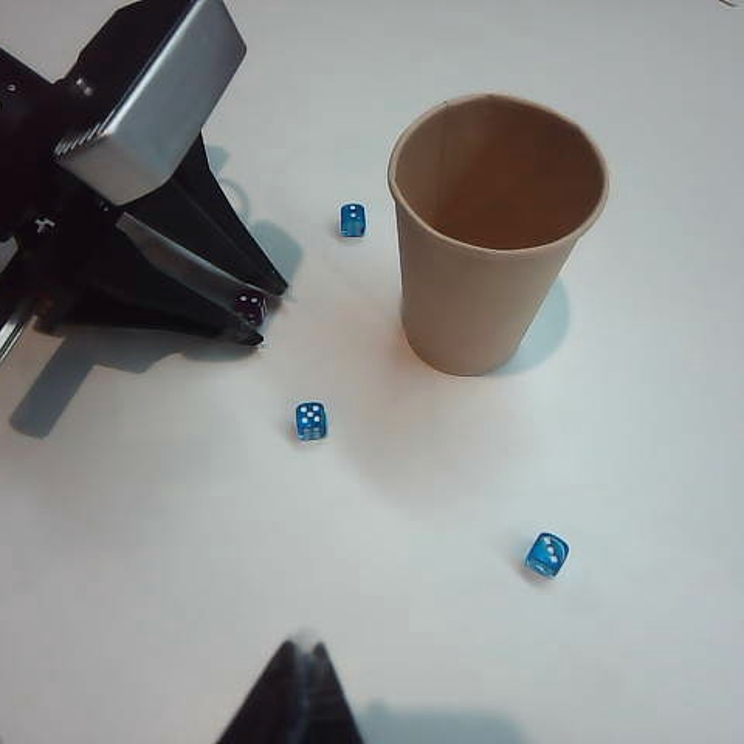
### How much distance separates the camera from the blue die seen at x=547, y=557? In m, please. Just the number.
0.25

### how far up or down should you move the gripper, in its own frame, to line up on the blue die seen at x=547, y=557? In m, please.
0.11 down

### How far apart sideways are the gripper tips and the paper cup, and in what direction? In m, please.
0.06 right

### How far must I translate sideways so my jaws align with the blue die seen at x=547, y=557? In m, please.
0.07 right

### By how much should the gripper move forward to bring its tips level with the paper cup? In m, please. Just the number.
0.22

